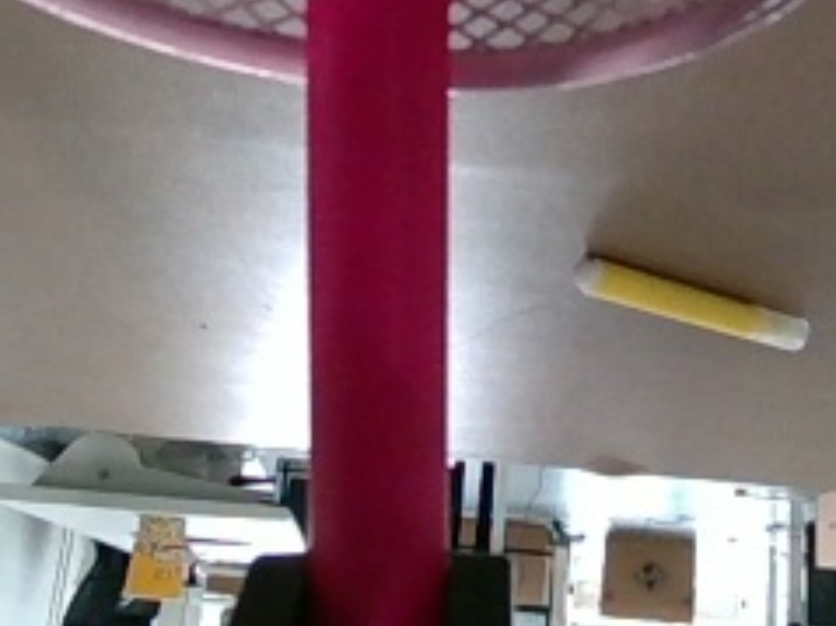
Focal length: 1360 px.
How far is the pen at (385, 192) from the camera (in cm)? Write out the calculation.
Real size: about 1.3 cm
Endpoints: (309, 192), (445, 192)
Size in pixels = 445 - 309 = 136 px
Depth = focal length * real size / size in pixels = 1360 * 1.3 / 136 = 13.0 cm
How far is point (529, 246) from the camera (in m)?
0.558
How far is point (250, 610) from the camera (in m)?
0.143
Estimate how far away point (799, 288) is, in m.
0.588
